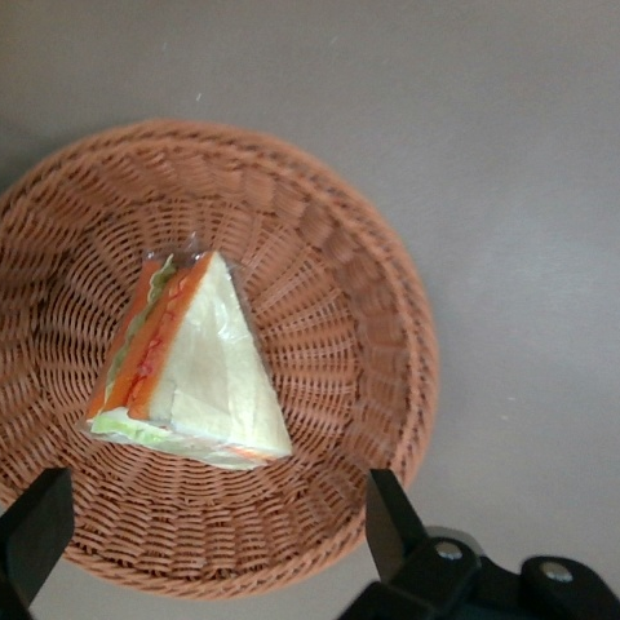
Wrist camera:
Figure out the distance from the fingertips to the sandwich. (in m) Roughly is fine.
about 0.07 m
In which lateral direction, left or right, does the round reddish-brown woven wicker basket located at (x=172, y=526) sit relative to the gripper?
left
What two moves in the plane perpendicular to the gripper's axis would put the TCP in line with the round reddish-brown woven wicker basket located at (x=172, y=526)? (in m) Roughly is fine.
left 0.05 m, down 0.12 m
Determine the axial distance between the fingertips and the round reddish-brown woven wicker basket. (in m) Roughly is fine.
about 0.17 m
